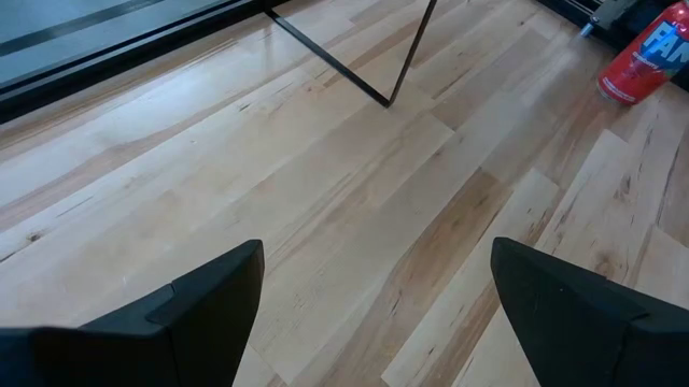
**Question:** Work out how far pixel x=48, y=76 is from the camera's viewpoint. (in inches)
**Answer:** 12.4

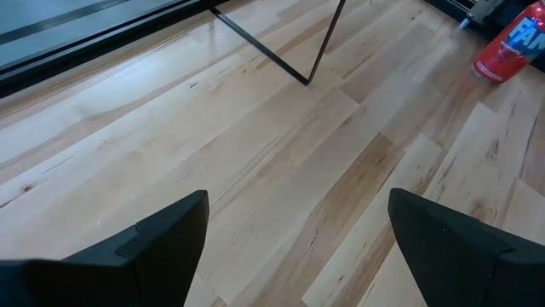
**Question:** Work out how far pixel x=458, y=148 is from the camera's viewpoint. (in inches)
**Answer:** 15.1

